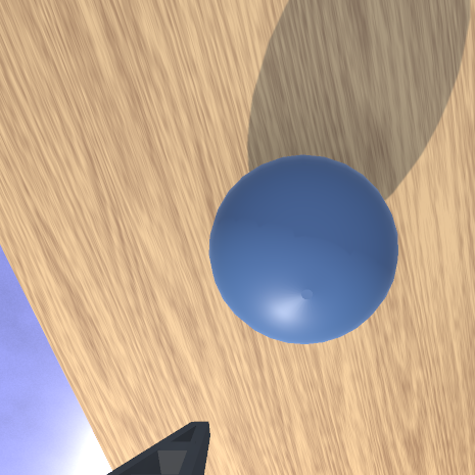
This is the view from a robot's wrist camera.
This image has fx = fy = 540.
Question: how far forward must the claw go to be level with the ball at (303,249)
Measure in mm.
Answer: 53 mm

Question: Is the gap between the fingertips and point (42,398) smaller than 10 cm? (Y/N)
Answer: N

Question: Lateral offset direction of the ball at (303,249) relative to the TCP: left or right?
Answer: left

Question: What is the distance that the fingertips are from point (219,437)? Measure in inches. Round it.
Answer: 7 in

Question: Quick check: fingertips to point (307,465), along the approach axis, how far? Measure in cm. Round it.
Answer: 13 cm

